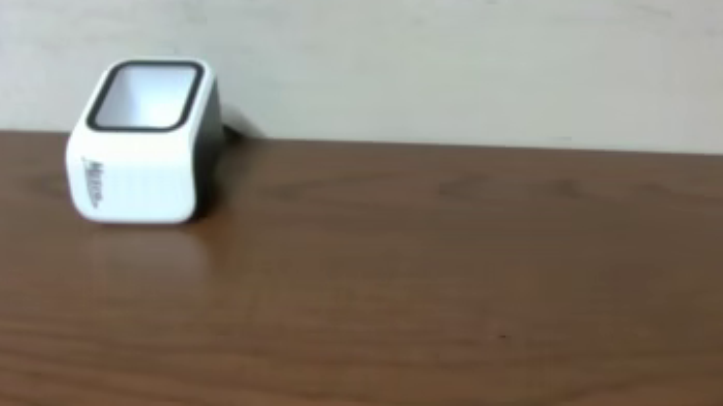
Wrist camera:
So which is further, the surface at x=344, y=71 or the surface at x=398, y=235? Answer in a sentence.

My answer is the surface at x=344, y=71.

So which is further, the surface at x=653, y=373 or the surface at x=15, y=208? Answer in a sentence.

My answer is the surface at x=15, y=208.

depth of the surface at x=3, y=133
Answer in a sentence.

The depth is 66.4 centimeters.

Find the depth of the surface at x=19, y=129. Tell me briefly.

66.5 centimeters from the camera.

